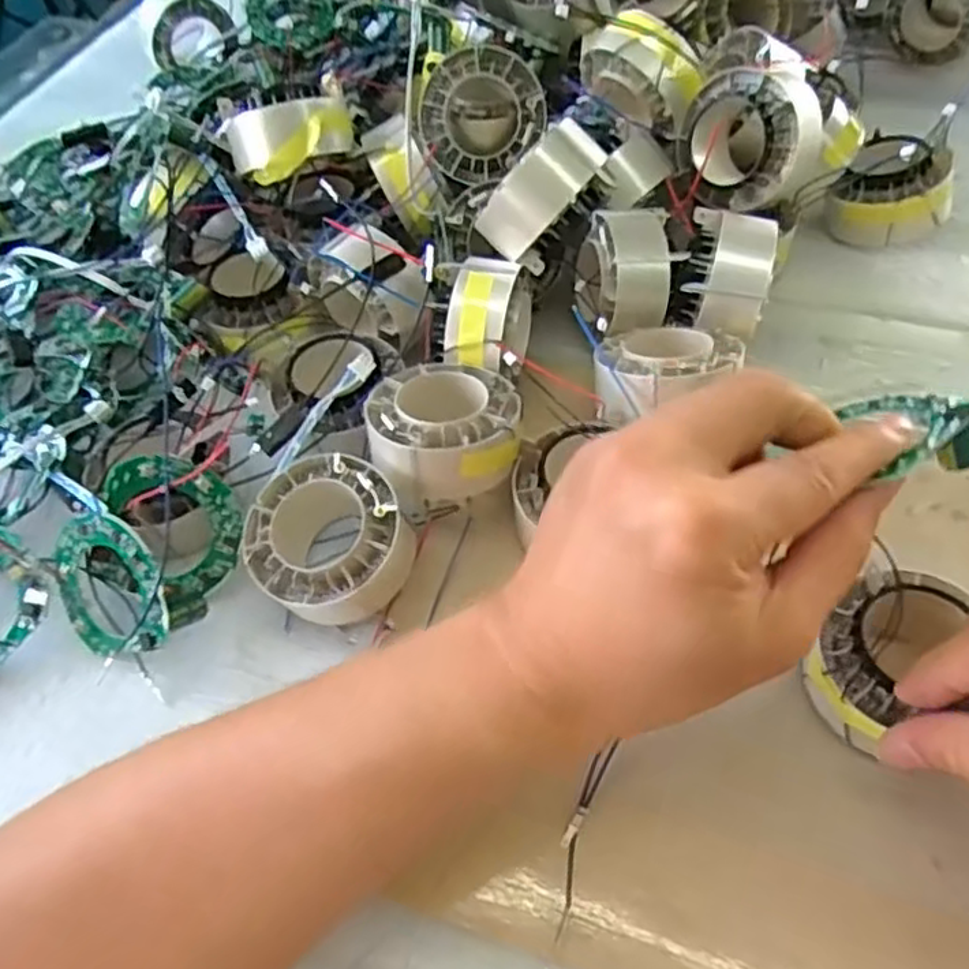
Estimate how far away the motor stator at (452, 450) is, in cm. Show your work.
Edge pixels: (366, 438), (520, 438)
Actual size ≈ 6.8 cm
Apparent size = 520 - 366 = 154 px
Focal length ≈ 830 px
Depth = focal length · actual size / apparent size = 830 · 6.8 / 154 = 36.6 cm
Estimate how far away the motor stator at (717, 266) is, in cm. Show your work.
Edge pixels: (738, 213), (711, 332)
Actual size ≈ 6.1 cm
Apparent size = √((738 - 711)² + (332 - 213)²) = 122 px
Depth = focal length · actual size / apparent size = 830 · 6.1 / 122 = 41.5 cm
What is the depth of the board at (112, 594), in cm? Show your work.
Edge pixels: (93, 513), (125, 654)
Actual size ≈ 6.0 cm
Apparent size = √((125 - 93)² + (654 - 513)²) = 145 px
Depth = focal length · actual size / apparent size = 830 · 6.0 / 145 = 34.3 cm
